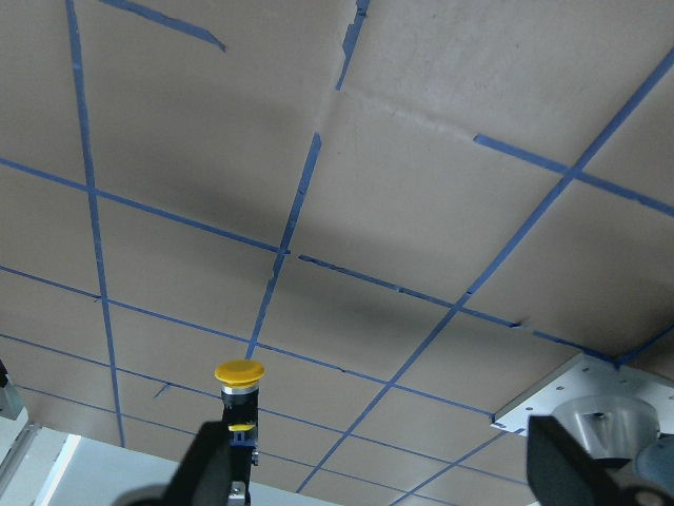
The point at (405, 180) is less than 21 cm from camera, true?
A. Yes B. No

B. No

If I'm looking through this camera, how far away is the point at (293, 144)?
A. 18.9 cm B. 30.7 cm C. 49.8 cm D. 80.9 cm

C. 49.8 cm

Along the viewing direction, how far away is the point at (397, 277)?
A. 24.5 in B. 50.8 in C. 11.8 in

A. 24.5 in

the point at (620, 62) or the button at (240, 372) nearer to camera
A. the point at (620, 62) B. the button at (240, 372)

A. the point at (620, 62)

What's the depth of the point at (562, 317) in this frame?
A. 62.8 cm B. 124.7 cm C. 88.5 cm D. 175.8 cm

A. 62.8 cm

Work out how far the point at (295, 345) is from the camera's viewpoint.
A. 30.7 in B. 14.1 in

A. 30.7 in

